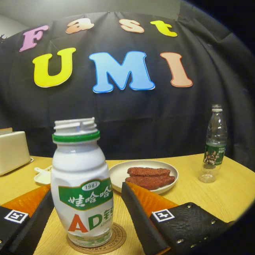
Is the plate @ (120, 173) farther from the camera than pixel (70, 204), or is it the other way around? It would be the plate @ (120, 173).
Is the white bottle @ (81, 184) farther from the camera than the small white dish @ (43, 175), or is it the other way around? It would be the small white dish.
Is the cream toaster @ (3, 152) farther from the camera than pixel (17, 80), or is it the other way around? It would be pixel (17, 80).
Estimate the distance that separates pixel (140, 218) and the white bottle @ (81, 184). I'd say 6 cm.
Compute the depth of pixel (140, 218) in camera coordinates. Somewhere near 8 cm.
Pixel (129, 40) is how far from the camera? 65 cm.
